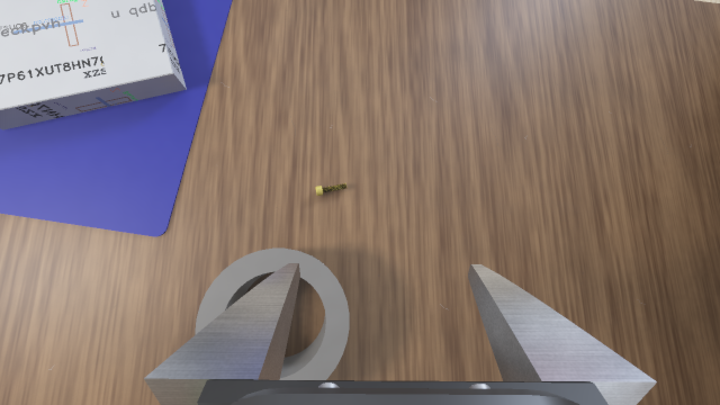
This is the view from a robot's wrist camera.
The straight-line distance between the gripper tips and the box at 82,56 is 32.5 centimetres.
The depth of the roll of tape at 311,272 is 23.1 centimetres.
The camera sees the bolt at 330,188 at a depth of 28.7 centimetres.
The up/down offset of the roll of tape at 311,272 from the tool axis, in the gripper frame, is 7.8 centimetres down.
